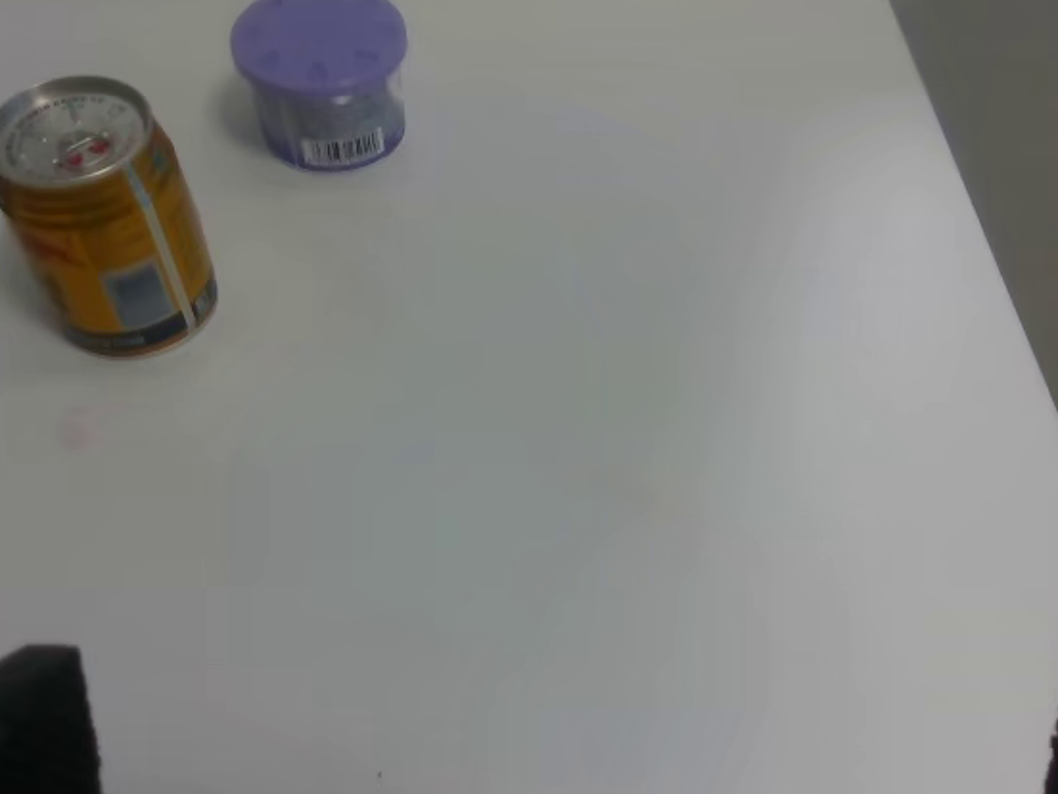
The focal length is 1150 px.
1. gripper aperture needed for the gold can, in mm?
Around 65 millimeters
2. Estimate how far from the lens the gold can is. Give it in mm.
Around 415 millimeters
